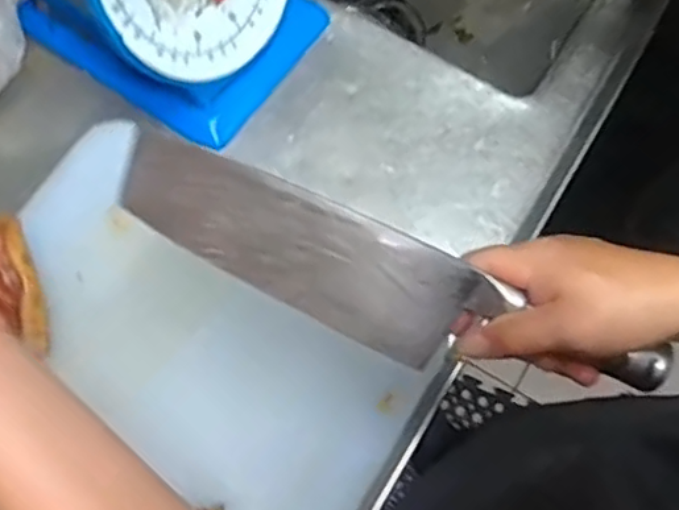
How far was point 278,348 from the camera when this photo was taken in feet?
1.866

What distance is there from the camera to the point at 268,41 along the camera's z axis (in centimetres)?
67.4

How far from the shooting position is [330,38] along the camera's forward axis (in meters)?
0.707

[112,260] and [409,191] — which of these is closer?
[112,260]

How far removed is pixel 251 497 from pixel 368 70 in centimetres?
39.3

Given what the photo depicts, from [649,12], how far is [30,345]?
0.599 metres

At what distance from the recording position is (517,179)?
662 millimetres

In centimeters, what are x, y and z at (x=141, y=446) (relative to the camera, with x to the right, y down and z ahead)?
(-14.2, 13.7, 53.0)

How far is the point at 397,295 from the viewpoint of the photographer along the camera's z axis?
1.473 ft

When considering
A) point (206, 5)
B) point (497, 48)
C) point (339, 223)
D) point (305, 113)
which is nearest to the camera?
point (339, 223)

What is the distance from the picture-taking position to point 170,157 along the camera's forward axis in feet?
1.393

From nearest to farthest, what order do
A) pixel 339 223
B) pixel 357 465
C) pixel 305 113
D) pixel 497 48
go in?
pixel 339 223 → pixel 357 465 → pixel 305 113 → pixel 497 48

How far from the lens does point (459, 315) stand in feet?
1.455

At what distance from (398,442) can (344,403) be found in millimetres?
49

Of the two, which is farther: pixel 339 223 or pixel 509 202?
pixel 509 202

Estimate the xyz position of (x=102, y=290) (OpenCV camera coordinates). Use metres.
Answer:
(-0.184, 0.028, 0.574)

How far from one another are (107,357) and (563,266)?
336mm

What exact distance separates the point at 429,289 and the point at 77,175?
32.4cm

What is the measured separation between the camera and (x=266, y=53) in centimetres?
68.2

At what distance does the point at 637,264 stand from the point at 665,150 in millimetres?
442

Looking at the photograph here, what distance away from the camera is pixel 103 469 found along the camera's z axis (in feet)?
1.222

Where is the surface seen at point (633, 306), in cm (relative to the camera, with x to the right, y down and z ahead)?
(15.1, 2.7, 39.5)

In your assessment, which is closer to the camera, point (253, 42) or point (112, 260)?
point (112, 260)
